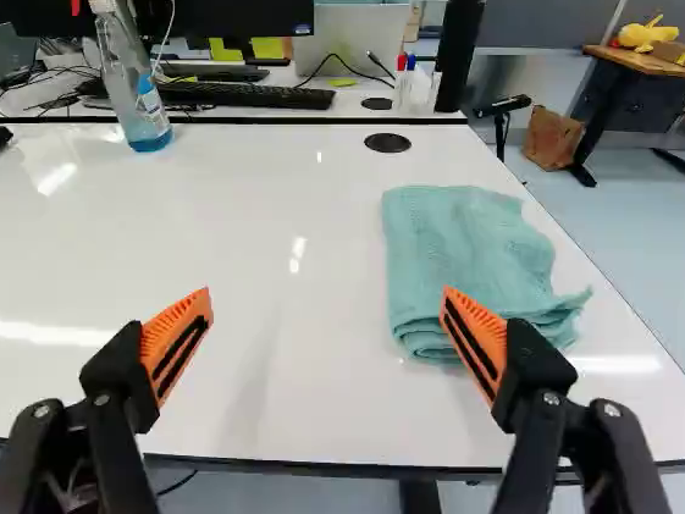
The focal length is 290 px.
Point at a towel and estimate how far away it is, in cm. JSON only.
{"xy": [463, 259], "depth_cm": 29.3}
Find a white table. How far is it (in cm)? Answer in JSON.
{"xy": [226, 294], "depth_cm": 28.7}
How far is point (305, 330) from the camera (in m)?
0.256
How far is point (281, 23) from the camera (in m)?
0.596
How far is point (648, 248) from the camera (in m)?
1.422
